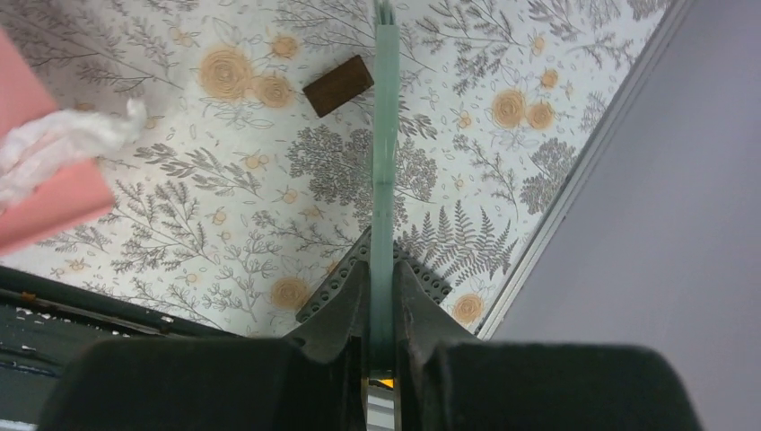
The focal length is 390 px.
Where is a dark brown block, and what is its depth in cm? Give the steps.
Pixel: (338, 85)
Edges: (311, 103), (367, 68)
Span in the image = √((367 - 311)² + (103 - 68)²) = 66 px
True span ≈ 6.0 cm
Depth = focal length × true span / span in the image = 390 × 6.0 / 66 = 35.5 cm
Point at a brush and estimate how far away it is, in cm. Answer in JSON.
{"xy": [384, 162], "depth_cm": 12.6}
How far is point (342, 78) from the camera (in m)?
0.345
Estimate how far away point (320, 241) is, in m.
0.402
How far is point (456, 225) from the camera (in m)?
0.438
